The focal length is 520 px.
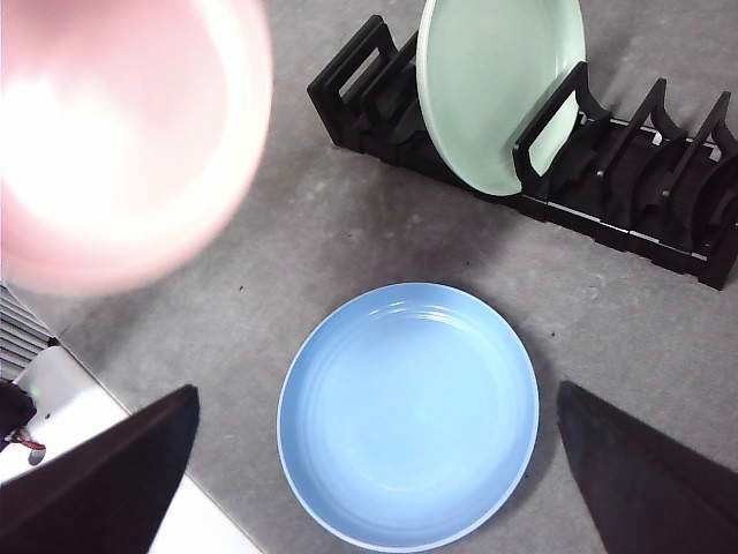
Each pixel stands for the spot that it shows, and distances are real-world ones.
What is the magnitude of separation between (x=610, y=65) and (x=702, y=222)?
21.5 centimetres

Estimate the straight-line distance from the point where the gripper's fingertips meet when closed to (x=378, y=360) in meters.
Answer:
0.304

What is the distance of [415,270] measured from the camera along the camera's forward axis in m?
0.469

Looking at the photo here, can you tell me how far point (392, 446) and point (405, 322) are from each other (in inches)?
3.95

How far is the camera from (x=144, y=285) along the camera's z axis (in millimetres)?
563

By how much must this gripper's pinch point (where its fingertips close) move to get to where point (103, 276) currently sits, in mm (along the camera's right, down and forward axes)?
(-138, -29, 137)

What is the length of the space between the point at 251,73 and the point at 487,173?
22.8 cm

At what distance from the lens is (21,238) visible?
264 mm

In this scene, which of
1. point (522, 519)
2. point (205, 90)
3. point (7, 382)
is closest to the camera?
point (205, 90)

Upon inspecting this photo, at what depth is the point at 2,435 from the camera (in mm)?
494

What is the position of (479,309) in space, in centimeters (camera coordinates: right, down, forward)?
(7.9, 2.7, 40.7)

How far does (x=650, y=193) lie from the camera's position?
0.414m

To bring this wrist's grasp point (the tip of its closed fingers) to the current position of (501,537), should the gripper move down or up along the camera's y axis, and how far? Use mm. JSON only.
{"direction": "down", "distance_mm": 143}

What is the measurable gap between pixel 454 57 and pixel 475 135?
0.066 meters

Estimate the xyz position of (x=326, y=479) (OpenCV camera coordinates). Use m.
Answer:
(-0.038, 0.150, 0.383)

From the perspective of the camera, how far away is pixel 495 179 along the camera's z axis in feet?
1.438

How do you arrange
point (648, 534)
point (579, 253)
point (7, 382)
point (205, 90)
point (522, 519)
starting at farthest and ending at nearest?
1. point (7, 382)
2. point (579, 253)
3. point (522, 519)
4. point (205, 90)
5. point (648, 534)

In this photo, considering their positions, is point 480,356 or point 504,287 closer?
point 480,356

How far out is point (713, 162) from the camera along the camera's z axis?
1.346ft

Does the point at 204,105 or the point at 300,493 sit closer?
the point at 204,105

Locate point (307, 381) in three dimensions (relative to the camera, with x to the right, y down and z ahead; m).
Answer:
(-0.058, 0.086, 0.423)

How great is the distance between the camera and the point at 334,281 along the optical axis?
0.490 meters

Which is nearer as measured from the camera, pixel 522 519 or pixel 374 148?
pixel 522 519

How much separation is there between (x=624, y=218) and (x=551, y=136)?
103 mm

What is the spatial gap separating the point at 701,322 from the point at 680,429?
0.264 ft

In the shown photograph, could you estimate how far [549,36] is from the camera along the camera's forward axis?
1.485ft

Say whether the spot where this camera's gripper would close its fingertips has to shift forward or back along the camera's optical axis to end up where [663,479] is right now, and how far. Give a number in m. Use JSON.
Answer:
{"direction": "back", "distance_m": 0.040}
